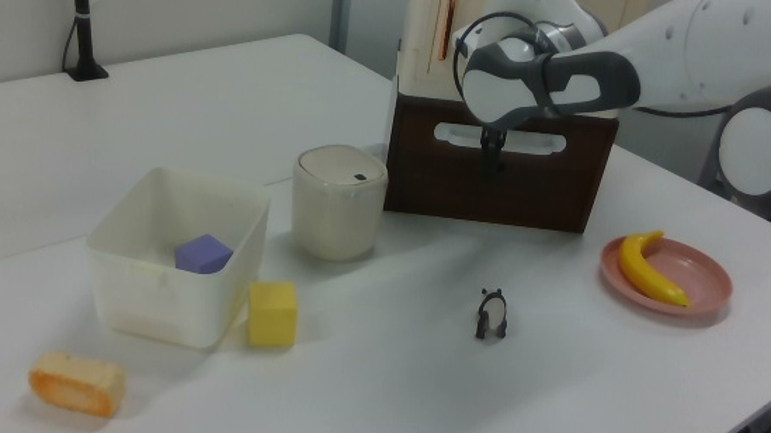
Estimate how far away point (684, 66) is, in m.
0.779
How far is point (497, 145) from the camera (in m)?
1.182
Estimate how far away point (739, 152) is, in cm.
66.0
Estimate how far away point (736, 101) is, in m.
0.767
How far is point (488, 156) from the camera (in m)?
1.206
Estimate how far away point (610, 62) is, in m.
0.824
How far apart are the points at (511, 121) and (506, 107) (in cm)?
2.4
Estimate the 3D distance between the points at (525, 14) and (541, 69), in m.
0.150
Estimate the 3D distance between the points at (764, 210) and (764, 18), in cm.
16.3
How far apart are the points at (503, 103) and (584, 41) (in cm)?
12.4
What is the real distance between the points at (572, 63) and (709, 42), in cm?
14.5
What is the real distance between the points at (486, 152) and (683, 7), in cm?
43.3
